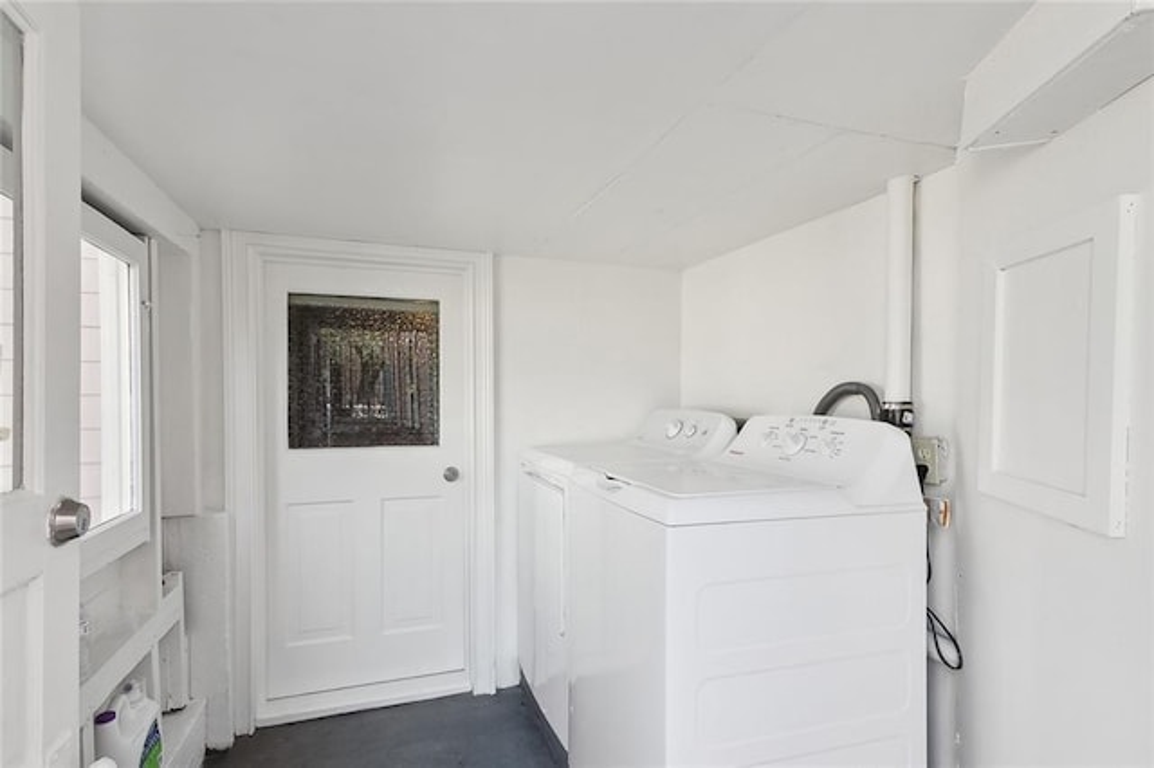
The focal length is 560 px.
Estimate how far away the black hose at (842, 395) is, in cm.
169.6
